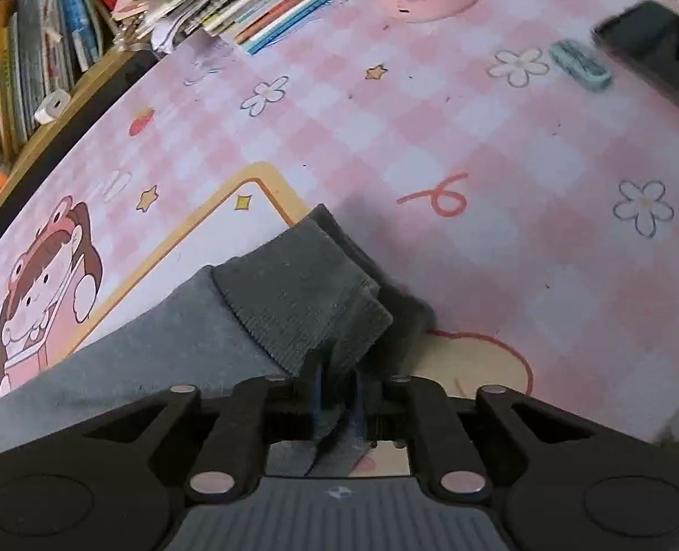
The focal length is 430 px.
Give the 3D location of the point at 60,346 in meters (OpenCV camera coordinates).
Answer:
(-0.228, 0.060, 0.293)

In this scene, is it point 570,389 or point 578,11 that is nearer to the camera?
point 570,389

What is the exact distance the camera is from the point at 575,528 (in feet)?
0.143

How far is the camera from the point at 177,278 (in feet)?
0.849

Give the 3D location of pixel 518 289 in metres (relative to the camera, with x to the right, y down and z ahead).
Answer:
(0.074, 0.006, 0.167)

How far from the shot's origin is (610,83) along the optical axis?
18.3cm

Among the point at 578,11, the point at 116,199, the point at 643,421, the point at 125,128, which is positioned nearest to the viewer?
the point at 643,421

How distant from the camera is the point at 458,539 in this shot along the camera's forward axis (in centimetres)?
4.6

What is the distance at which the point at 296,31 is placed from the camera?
33.5 centimetres

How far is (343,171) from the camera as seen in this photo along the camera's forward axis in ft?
0.774

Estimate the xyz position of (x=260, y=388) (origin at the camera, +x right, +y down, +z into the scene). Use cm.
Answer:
(-1.8, 2.5, 9.2)

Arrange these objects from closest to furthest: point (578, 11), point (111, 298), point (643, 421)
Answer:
point (643, 421) → point (578, 11) → point (111, 298)

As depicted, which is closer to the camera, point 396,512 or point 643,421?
point 396,512

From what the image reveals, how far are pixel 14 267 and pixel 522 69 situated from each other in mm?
550

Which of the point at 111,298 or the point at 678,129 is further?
the point at 111,298

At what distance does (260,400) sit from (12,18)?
2.091 ft

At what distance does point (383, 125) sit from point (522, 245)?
112 millimetres

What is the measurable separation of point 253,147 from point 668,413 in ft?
0.929

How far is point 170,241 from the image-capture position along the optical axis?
27.8 centimetres

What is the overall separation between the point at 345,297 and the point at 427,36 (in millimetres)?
212

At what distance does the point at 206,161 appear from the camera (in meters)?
0.301

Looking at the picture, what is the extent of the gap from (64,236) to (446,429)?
1.395 ft

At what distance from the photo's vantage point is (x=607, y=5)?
205 millimetres
